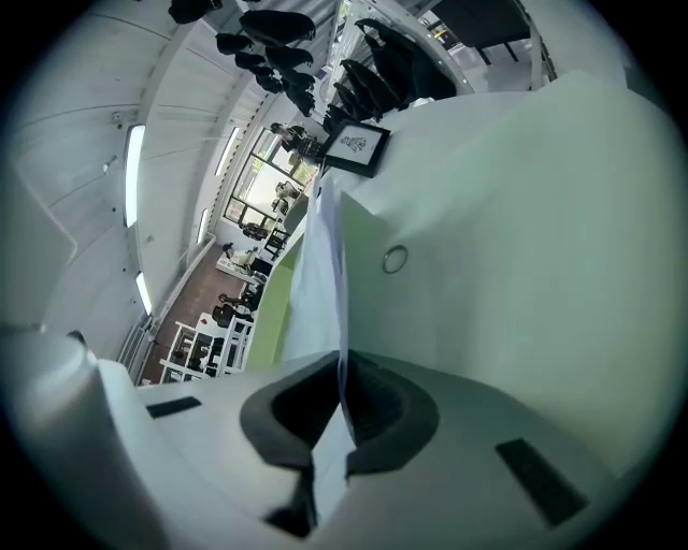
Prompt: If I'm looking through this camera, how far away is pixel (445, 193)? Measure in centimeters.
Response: 12.2 cm or so.

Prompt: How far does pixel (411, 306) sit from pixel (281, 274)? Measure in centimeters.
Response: Around 23.2 cm.

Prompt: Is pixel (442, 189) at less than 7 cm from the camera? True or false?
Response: false

